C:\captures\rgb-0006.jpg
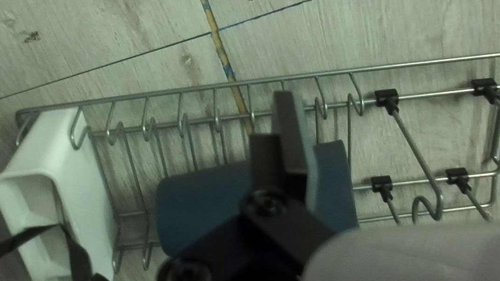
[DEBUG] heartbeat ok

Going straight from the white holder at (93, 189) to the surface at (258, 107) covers 15.6 centimetres.
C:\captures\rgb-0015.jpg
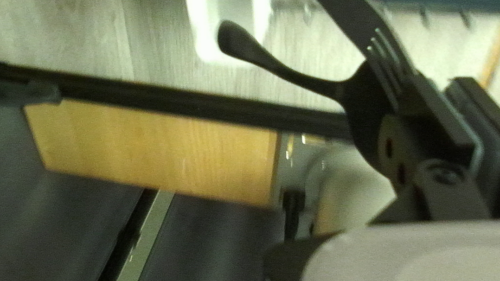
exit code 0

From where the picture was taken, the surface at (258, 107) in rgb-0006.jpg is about 42.1 centimetres away.
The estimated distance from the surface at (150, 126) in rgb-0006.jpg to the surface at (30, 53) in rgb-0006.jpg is 11.0 centimetres.
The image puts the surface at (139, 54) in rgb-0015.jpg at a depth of 45.2 centimetres.
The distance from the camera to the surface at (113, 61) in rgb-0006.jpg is 38.9 centimetres.
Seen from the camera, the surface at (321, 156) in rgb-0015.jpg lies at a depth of 49.1 centimetres.
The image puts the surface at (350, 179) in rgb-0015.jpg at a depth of 46.2 centimetres.
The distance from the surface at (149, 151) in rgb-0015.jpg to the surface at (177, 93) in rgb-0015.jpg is 10.1 centimetres.
